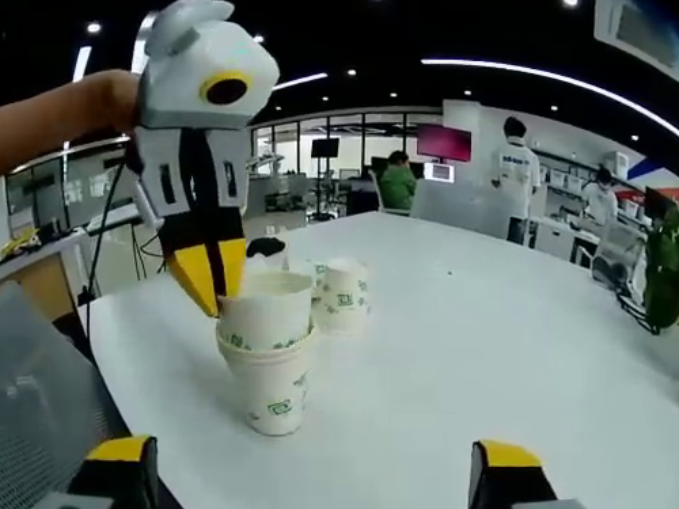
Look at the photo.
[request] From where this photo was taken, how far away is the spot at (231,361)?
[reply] Roughly 17 cm.
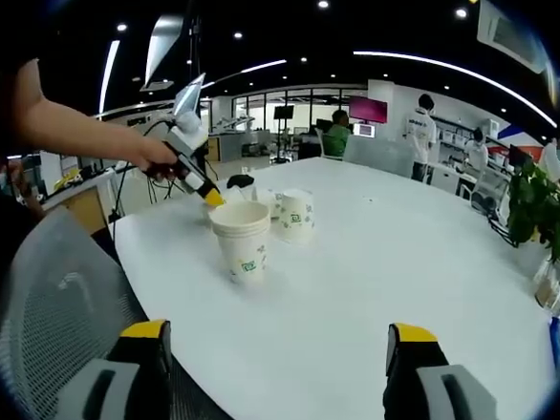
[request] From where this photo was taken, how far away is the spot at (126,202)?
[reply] Roughly 205 cm.
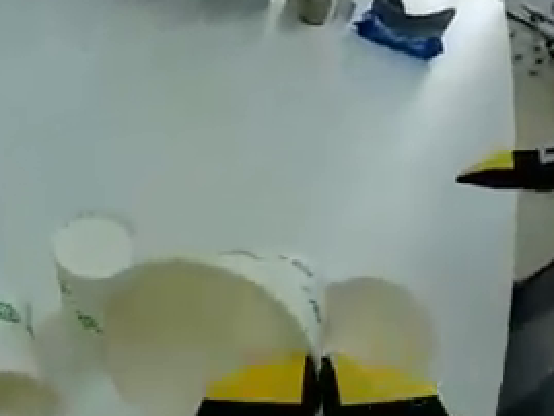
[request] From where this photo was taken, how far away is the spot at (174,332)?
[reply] Roughly 12 cm.
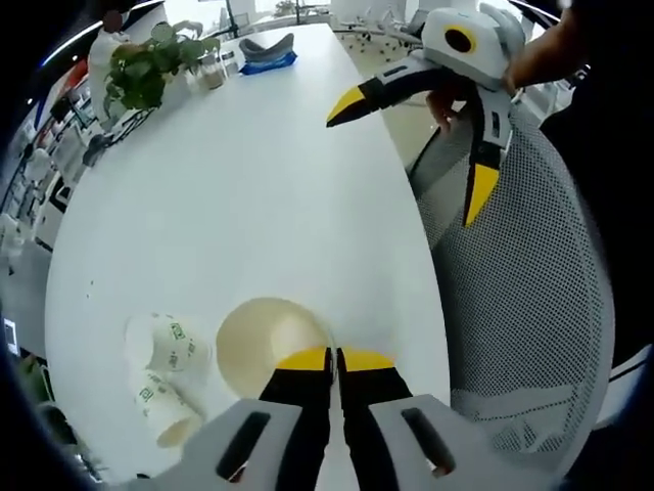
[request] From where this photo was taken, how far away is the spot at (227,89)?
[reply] Roughly 44 cm.
